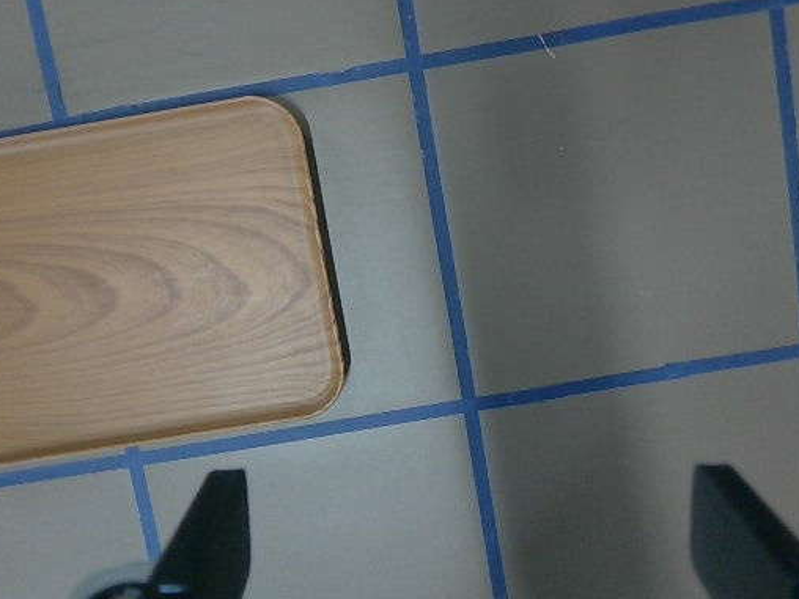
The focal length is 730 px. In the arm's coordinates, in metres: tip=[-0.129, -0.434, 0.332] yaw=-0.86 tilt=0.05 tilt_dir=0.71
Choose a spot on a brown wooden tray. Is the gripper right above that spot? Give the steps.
Brown wooden tray: pixel (115, 280)
Going straight down, the gripper lands at: (430, 274)
Error right in the image ≈ -0.218 m
Error up in the image ≈ 0.000 m
Image right, in the arm's axes = (cos(yaw), sin(yaw)) = (cos(-0.86), sin(-0.86)) = (0.652, -0.758)
Image up, in the arm's axes = (-sin(yaw), cos(yaw)) = (0.758, 0.652)
Move = error right × image right + error up × image up = -0.218 × (0.652, -0.758) + 0.000 × (0.758, 0.652) = (-0.142, 0.165) m
Target = tip + move = (-0.129, -0.434) + (-0.142, 0.165) = (-0.271, -0.269) m
Distance to move = √((-0.142)² + 0.165²) = 0.218 m
Lined up (within 0.02 m)? 0.218 ≥ 0.02, so no
